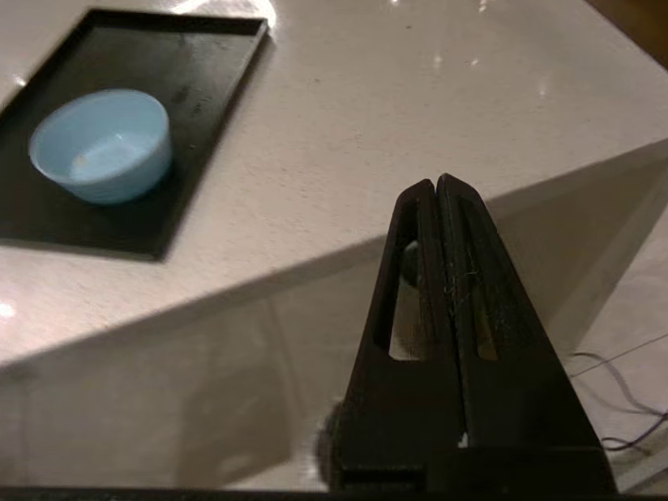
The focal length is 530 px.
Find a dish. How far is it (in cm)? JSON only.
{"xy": [100, 145], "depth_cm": 53.1}
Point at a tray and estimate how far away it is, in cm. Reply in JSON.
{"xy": [198, 75], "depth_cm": 60.3}
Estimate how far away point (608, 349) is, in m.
1.285
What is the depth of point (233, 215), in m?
0.484
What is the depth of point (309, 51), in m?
0.640
